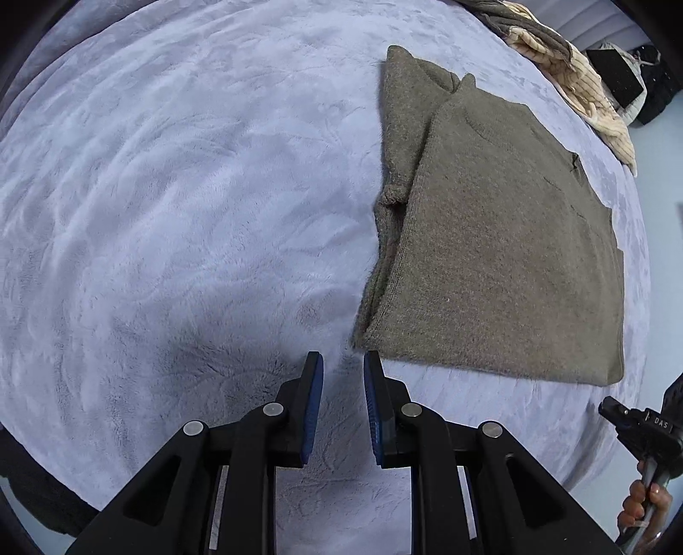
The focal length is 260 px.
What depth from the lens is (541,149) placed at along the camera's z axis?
206 mm

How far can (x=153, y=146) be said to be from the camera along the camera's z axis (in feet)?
0.453

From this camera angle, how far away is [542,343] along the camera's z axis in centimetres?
16.7

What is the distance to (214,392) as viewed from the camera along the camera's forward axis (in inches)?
5.34

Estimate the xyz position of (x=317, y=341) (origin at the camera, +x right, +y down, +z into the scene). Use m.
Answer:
(-0.015, 0.030, 0.156)

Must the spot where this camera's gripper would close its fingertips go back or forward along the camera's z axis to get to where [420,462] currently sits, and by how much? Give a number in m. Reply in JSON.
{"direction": "back", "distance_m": 0.078}

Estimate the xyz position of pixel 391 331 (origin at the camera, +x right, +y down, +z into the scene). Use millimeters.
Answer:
(27, 23, 145)

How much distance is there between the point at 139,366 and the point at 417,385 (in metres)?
0.182

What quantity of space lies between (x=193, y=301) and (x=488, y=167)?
0.751 feet

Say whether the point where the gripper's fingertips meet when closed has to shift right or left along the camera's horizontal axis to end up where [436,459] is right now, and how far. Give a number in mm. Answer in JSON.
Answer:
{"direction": "right", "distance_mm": 23}

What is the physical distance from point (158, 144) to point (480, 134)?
0.847 ft

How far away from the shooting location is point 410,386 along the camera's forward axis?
16.3 centimetres

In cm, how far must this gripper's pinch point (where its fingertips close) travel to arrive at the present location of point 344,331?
3.2

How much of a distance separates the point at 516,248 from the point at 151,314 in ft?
0.832

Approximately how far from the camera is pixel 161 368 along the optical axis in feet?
0.420

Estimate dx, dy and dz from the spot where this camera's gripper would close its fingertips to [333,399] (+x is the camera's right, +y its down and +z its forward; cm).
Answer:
(-0.5, 3.2, 2.3)

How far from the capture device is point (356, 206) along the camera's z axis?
0.566 feet

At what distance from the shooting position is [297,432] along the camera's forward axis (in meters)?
0.069

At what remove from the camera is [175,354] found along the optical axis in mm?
132

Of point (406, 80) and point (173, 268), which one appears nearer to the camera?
point (173, 268)

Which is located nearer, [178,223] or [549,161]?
[178,223]

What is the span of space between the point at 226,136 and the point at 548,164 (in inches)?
12.63

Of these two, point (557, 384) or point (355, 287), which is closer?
point (355, 287)

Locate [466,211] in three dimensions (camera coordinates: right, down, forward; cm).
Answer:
(8.5, -5.4, 16.1)

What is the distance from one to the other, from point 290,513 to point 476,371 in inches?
6.85
